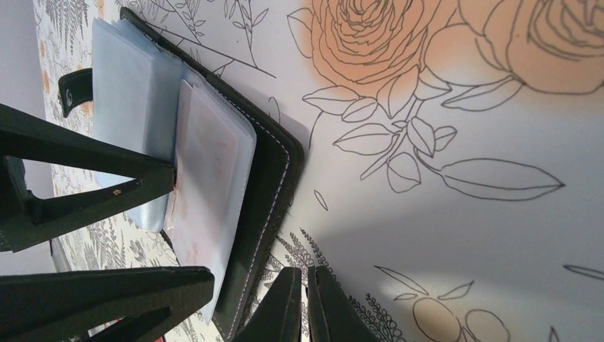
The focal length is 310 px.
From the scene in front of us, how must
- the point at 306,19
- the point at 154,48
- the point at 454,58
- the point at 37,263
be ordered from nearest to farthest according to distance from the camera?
the point at 454,58 → the point at 306,19 → the point at 154,48 → the point at 37,263

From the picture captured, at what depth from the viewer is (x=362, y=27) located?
0.244 feet

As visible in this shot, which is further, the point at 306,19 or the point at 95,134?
the point at 95,134

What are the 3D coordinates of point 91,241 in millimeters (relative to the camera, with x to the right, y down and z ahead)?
(-233, 74, 333)

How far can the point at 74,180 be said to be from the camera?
13.81 inches

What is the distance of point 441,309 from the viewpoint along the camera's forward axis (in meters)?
0.07

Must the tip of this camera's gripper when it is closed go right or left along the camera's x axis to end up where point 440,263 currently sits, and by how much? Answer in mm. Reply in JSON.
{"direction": "right", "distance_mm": 29}

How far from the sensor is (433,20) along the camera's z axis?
6.3 cm

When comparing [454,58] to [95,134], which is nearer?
[454,58]

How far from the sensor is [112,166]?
0.437 feet

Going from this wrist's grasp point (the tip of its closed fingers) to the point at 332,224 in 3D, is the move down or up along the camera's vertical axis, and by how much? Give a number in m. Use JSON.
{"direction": "up", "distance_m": 0.019}

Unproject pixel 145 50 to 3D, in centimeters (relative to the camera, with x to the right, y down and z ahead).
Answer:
(-6.7, -5.2, 12.9)

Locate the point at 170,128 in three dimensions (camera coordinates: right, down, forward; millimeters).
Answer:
(-62, -21, 143)

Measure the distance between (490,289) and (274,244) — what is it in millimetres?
69

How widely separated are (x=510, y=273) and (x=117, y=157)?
144 millimetres

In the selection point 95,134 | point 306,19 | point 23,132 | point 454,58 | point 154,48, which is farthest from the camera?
point 95,134

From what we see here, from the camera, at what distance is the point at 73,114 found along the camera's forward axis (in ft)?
1.01

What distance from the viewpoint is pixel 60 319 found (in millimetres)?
71

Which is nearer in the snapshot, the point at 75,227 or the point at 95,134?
the point at 75,227

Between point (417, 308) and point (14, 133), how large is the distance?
145mm

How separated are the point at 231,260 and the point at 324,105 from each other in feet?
0.26

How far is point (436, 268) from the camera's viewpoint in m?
0.07

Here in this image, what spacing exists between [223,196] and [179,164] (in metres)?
0.04

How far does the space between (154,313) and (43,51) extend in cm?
42.3

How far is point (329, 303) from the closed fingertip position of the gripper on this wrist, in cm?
2.8

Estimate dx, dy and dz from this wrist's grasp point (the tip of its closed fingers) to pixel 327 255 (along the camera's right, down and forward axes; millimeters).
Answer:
(5, -9, -2)

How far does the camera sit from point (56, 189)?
0.46 m
